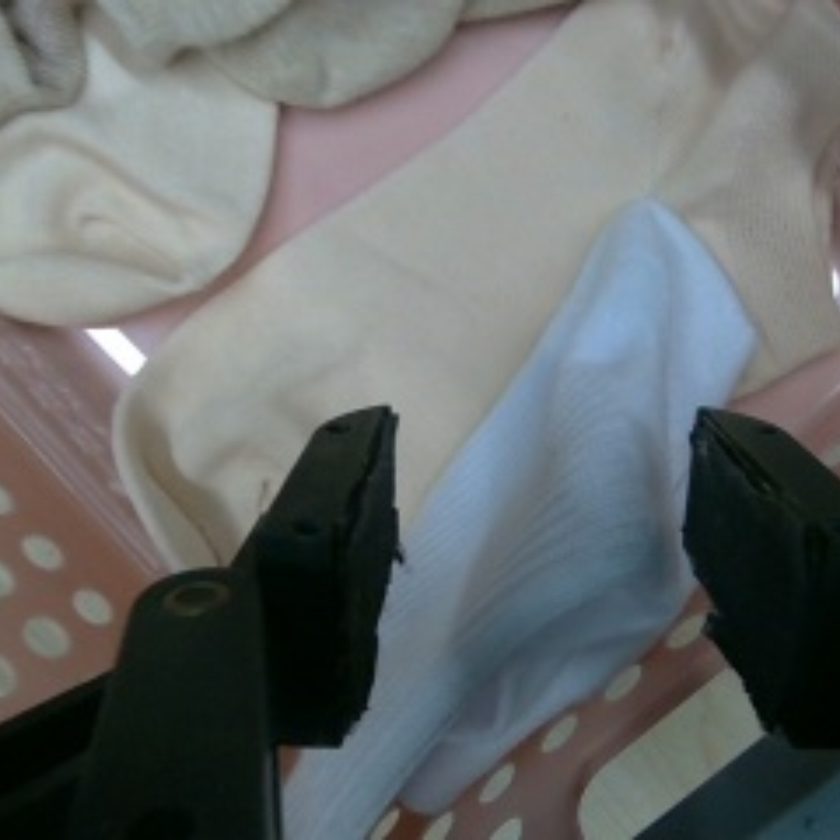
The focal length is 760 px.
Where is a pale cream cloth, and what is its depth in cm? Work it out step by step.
Position in the image: (390, 313)
Endpoints: (123, 396), (838, 132)
Apparent span = √((838 - 123)² + (396 - 132)²) = 762 px
Actual span ≈ 15.9 cm
Distance from the camera = focal length × actual span / apparent span = 760 × 15.9 / 762 = 15.9 cm
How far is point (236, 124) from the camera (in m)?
0.161
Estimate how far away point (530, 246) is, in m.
0.165
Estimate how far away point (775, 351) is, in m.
0.162
